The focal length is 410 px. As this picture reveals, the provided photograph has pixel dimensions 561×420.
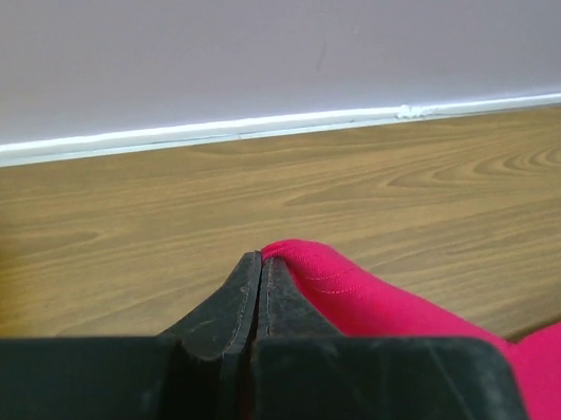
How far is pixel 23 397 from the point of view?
0.03m

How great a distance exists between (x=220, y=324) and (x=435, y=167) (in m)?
0.35

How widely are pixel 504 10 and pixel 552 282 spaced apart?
232 mm

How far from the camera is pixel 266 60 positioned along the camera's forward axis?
330mm

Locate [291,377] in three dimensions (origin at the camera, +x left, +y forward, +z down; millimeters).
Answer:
(-1, 31, 13)

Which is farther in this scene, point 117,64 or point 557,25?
point 557,25

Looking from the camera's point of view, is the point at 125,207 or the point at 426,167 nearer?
the point at 125,207

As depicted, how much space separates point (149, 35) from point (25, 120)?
127 mm

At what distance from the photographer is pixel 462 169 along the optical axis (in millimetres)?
392

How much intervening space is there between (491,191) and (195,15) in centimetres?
29.8

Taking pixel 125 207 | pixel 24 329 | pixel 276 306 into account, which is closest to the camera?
pixel 276 306

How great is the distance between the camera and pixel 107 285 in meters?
0.30

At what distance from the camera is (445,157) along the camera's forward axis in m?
0.40

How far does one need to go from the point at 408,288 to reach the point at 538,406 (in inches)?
4.71

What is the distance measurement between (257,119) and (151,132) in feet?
0.31

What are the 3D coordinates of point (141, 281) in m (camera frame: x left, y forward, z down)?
(0.102, 0.301, 0.052)

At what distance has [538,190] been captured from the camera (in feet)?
1.29

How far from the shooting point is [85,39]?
274mm

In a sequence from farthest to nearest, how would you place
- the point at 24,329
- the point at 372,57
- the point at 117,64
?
the point at 372,57
the point at 117,64
the point at 24,329

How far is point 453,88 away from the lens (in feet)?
1.38

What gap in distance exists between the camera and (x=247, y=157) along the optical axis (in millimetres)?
364

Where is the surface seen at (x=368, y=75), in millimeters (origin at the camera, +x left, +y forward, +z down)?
(-79, 375, -122)
